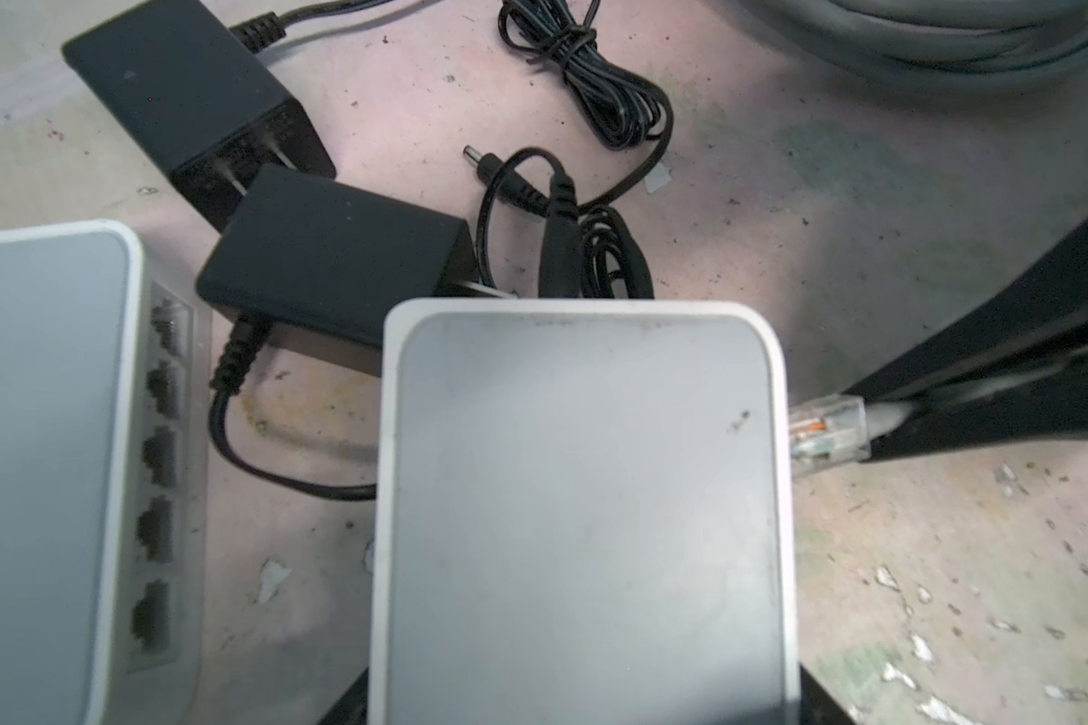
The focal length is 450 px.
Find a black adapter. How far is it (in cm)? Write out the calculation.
Pixel: (181, 83)
Opposite edges: (148, 154), (258, 60)
Apparent size = √((258 - 148)² + (154 - 60)²) = 145 px
True size ≈ 3.4 cm
Depth = focal length × true size / apparent size = 450 × 3.4 / 145 = 10.6 cm
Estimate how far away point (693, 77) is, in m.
0.158
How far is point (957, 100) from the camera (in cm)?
16.4
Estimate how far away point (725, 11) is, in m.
0.169
